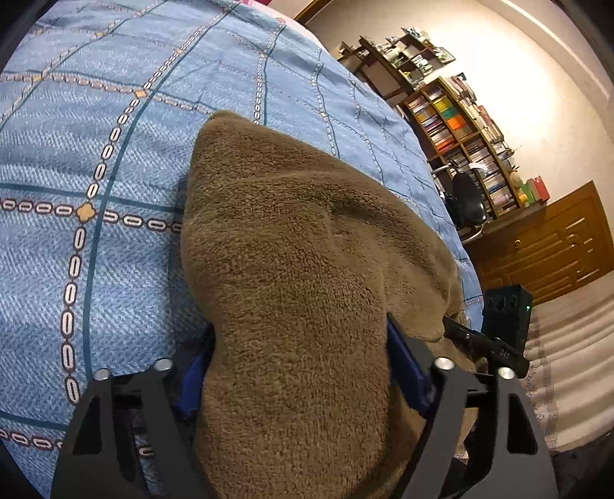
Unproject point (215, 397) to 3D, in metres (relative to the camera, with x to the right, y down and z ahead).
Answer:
(-0.030, 0.049, 0.066)

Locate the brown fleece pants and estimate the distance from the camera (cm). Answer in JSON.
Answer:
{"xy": [291, 269], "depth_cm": 8.9}

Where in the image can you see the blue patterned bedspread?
(95, 154)

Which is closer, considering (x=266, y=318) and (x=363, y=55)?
(x=266, y=318)

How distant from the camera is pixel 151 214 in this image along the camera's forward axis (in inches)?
5.07

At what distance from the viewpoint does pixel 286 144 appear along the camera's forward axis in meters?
0.129

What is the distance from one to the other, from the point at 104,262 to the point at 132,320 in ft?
0.121

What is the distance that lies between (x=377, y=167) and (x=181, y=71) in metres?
0.379

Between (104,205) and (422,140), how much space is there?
268.0cm

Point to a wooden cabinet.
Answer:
(544,245)

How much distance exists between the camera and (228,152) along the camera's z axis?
4.54 inches

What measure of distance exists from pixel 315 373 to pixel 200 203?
3.51 inches

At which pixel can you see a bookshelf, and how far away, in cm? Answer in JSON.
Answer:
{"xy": [460, 127], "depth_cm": 173.2}

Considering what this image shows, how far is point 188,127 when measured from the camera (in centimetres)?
17.1

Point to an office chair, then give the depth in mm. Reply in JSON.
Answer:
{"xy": [466, 199], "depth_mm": 1488}

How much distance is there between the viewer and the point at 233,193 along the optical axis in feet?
0.332

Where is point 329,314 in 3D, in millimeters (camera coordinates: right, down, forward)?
(10, 23, 85)

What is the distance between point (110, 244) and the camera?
0.342ft

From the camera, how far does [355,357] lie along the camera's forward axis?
0.081 metres

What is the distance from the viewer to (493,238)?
1717 mm

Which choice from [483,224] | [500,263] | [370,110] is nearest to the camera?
[370,110]

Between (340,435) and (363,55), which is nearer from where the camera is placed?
(340,435)
